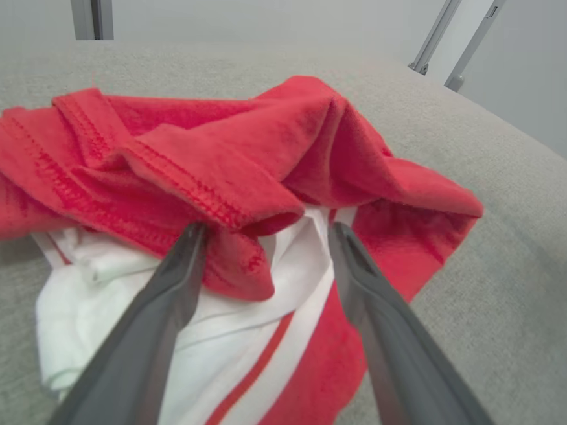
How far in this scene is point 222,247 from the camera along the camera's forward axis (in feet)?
0.353

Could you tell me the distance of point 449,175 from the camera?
263 mm

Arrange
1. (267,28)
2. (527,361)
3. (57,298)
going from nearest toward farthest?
(57,298) → (527,361) → (267,28)

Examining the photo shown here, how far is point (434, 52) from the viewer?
1.023 metres

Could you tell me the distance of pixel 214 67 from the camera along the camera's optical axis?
0.884 ft

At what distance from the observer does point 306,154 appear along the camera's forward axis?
5.07 inches

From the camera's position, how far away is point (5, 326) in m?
0.097

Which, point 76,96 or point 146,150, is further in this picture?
point 76,96

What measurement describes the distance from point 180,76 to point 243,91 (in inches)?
1.92

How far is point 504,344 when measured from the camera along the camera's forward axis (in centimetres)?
16.3

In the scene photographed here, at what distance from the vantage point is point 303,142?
121 mm

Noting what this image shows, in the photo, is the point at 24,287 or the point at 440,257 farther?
the point at 440,257

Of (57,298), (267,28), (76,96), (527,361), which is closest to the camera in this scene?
(57,298)

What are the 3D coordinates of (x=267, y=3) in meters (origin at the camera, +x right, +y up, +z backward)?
(-0.034, 0.456, -0.678)

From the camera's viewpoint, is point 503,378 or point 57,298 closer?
point 57,298

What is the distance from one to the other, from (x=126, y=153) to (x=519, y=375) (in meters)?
0.199

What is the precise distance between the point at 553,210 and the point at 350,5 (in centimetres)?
74.0

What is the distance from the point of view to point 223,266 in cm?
11.1

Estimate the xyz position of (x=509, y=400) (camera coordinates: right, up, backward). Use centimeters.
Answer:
(10.2, -8.5, -14.0)

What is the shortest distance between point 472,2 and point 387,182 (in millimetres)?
1066

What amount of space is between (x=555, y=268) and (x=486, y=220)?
2.25 inches

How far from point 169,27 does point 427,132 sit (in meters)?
0.544

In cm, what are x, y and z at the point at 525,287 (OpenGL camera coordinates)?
(15.4, -4.8, -20.0)
